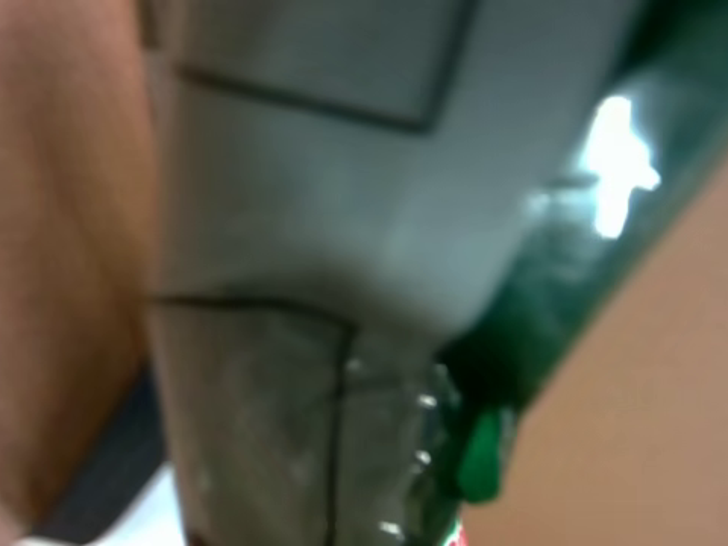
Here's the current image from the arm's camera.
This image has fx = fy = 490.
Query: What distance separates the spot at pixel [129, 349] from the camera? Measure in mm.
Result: About 187 millimetres.
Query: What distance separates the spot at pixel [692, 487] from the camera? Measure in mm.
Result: About 286 millimetres.
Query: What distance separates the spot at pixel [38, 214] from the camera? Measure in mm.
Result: About 159 millimetres.
